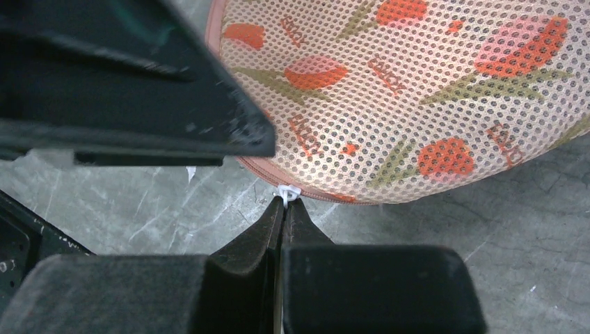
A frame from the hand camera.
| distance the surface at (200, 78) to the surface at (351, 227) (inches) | 5.3 |
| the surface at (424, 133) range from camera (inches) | 4.6 |
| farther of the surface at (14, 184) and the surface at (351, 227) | surface at (14, 184) |
